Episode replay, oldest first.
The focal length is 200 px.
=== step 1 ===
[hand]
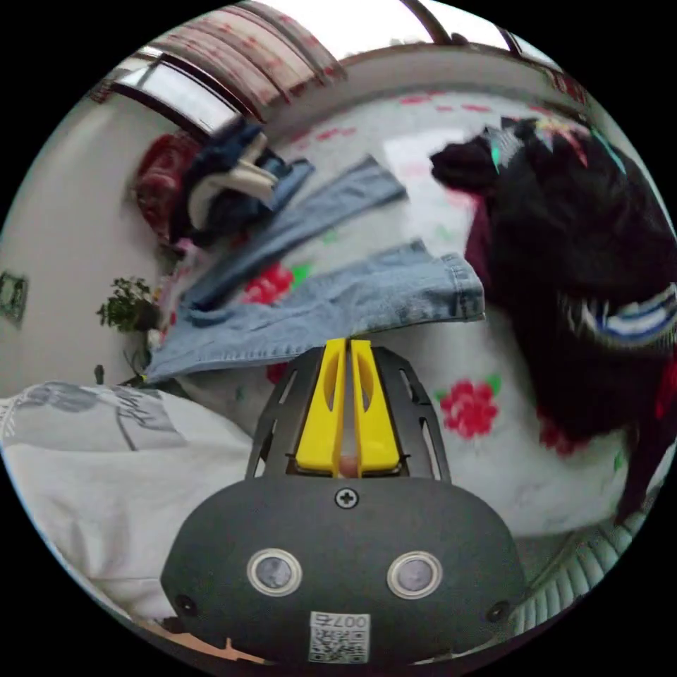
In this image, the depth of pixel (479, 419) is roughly 20.1 centimetres.
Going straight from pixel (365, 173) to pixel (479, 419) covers 60.3 centimetres.
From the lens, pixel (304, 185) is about 52.6 centimetres away.
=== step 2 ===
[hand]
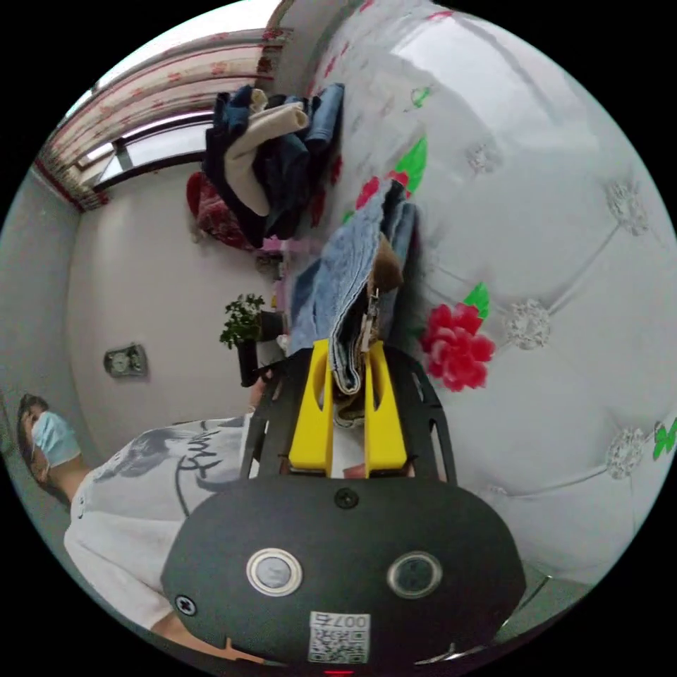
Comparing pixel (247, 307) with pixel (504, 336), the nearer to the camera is pixel (504, 336).
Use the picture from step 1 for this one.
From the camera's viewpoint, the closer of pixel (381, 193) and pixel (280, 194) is pixel (381, 193).
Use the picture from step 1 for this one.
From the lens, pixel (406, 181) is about 34.4 centimetres away.
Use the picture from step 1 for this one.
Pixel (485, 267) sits 21.4 centimetres from the camera.
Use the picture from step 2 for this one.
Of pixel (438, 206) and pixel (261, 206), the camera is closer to pixel (438, 206).
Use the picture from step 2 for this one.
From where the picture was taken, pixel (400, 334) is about 21.3 centimetres away.
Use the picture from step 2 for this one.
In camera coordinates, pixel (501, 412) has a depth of 10.8 centimetres.
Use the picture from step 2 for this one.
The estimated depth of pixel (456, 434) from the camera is 14.5 centimetres.
